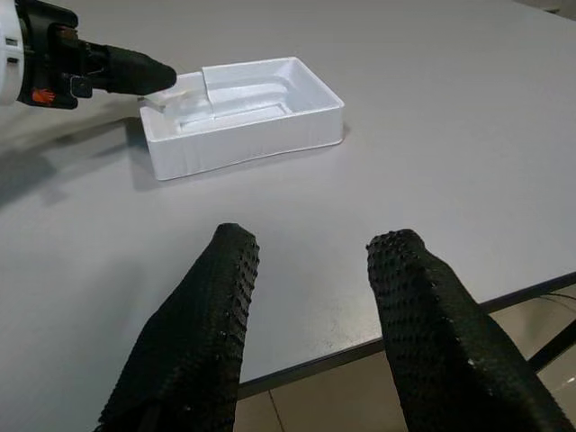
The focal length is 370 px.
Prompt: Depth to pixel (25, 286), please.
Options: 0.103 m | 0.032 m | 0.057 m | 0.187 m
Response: 0.187 m

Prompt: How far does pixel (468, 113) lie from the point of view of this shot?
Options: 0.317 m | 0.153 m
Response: 0.317 m

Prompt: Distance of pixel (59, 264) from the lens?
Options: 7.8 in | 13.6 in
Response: 7.8 in

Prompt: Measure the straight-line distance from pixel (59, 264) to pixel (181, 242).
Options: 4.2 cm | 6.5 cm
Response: 6.5 cm

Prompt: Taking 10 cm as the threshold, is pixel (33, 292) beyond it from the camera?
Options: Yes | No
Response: Yes

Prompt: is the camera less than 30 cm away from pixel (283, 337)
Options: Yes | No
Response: Yes

